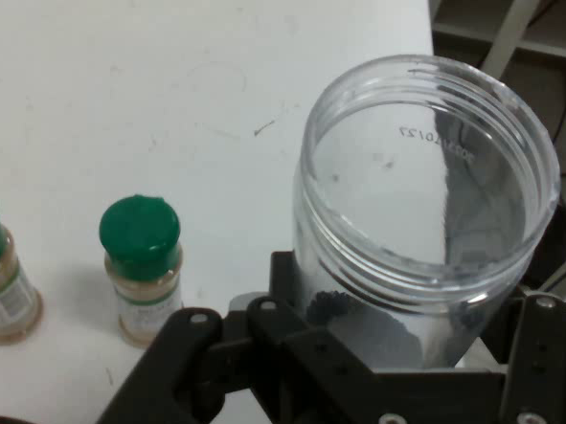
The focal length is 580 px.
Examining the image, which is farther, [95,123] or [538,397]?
[95,123]

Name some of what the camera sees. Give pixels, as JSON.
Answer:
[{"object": "jar", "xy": [426, 206]}]

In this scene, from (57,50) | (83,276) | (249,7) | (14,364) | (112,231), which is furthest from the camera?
(249,7)

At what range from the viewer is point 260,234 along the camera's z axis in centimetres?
39.1

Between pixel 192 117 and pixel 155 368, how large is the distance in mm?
344

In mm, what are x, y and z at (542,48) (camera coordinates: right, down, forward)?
(473, -299, 1065)

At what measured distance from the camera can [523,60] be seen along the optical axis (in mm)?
1413

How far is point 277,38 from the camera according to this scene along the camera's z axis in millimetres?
505

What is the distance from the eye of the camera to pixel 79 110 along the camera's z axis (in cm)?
43.3

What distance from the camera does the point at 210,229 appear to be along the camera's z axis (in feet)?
1.276

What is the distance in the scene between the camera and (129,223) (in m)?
0.265

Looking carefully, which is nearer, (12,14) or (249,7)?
(12,14)

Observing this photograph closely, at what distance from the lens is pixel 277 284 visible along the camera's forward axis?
0.167m

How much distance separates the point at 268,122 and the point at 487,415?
0.364 m

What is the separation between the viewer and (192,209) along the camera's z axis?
39.6cm

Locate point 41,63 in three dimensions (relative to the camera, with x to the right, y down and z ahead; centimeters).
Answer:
(-18.7, -11.6, 45.6)

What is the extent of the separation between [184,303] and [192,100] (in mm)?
174

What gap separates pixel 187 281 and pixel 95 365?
0.072 meters
